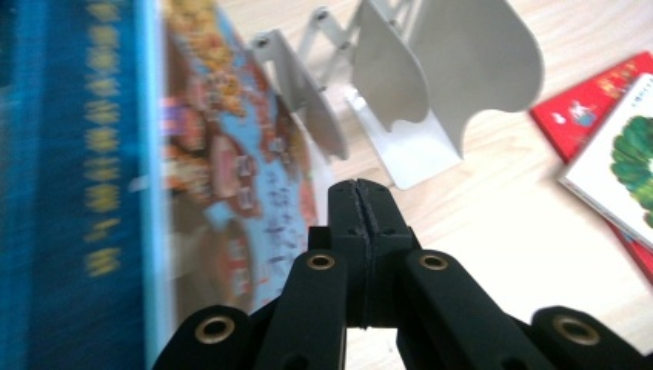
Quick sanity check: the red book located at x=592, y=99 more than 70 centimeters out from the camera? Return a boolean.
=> False
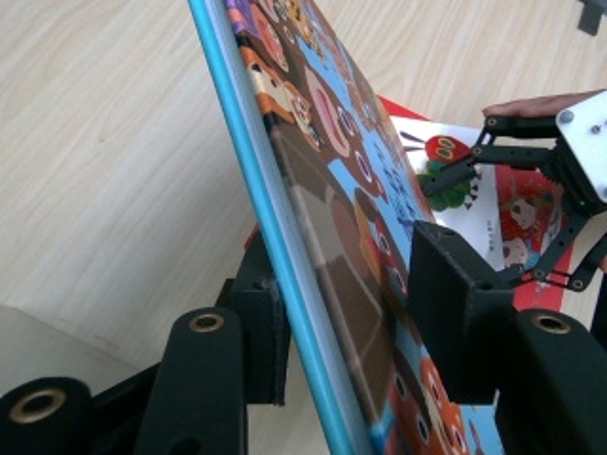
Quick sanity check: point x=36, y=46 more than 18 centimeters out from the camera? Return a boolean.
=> True
